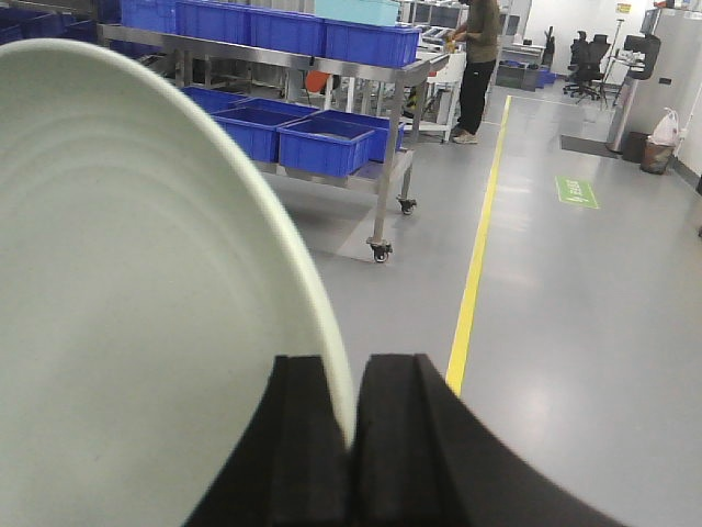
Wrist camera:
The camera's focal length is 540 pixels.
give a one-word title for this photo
workshop
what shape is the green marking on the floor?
it's a rectangle.
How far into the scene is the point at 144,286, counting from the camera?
around 0.15 m
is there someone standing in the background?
yes, someone in dark pants is standing near the top of the photo.
